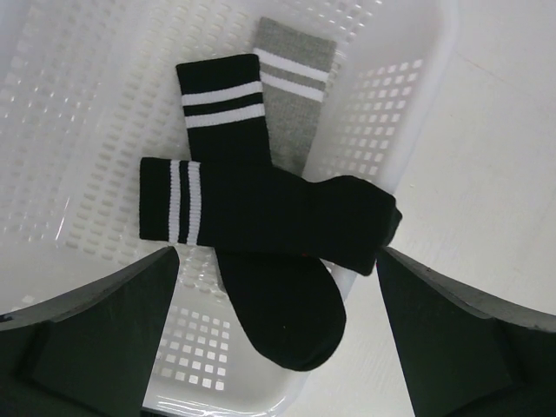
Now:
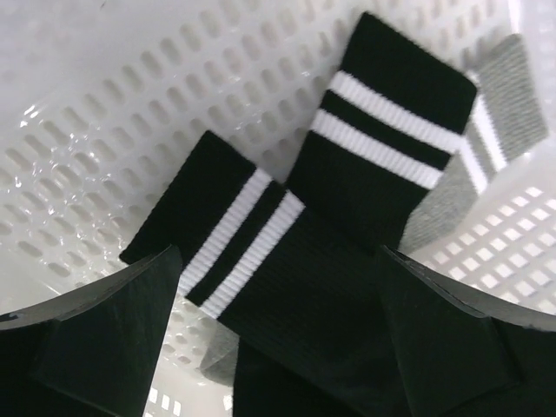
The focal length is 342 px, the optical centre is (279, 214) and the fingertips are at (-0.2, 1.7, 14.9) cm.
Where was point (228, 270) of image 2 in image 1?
[188, 216]
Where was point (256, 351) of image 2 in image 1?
[228, 252]
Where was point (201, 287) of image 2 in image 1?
[181, 232]
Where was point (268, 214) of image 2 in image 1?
[186, 176]
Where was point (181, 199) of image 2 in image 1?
[149, 194]
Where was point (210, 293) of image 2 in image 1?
[187, 233]
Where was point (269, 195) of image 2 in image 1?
[182, 168]
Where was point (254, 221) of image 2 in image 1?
[184, 184]
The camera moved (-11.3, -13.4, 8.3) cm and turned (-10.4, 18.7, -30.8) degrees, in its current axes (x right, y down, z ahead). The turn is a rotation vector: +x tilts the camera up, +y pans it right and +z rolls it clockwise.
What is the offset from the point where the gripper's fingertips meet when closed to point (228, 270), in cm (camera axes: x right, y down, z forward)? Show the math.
In image 1: (188, 216)
Lens distortion: small
Without the rotation = (188, 216) rotated by (10.4, -18.7, 30.8) degrees = (86, 62)
Disparity in y = 62 - 270 = -208 px
Pixels from centre = 62 - 214 = -152 px
Depth = (focal length * move down - pixels from centre * move ahead) / disparity = (342 * (-13.4) - (-152) * 8.3) / (-208) = (-4582.8 - (-1261.6)) / (-208) = -3321.2 / (-208) = 16.0 cm
Right of the camera = (x - centre x) * depth / focal length = (228 - 279) * 16.0 / 342 = -2.4 cm
Down from the camera = (y - centre y) * depth / focal length = (270 - 214) * 16.0 / 342 = 2.6 cm
Offset = (right, down, depth) - fingertips = (-2.4, 2.6, 16.0) - (-0.2, 1.7, 14.9) = (-2.2, 0.9, 1.1) cm
Would the fingertips close on that exact spot? maybe
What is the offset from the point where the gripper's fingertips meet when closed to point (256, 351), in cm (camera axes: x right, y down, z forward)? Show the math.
In image 1: (228, 252)
Lens distortion: small
Without the rotation = (228, 252) rotated by (10.4, -18.7, 30.8) degrees = (111, 126)
Disparity in y = 126 - 351 = -225 px
Pixels from centre = 126 - 214 = -88 px
Depth = (focal length * move down - pixels from centre * move ahead) / disparity = (342 * (-13.4) - (-88) * 8.3) / (-225) = (-4582.8 - (-730.4)) / (-225) = -3852.4 / (-225) = 17.1 cm
Right of the camera = (x - centre x) * depth / focal length = (256 - 279) * 17.1 / 342 = -1.2 cm
Down from the camera = (y - centre y) * depth / focal length = (351 - 214) * 17.1 / 342 = 6.9 cm
Offset = (right, down, depth) - fingertips = (-1.2, 6.9, 17.1) - (-0.2, 1.7, 14.9) = (-1.0, 5.2, 2.2) cm
Would the fingertips close on that exact spot? no
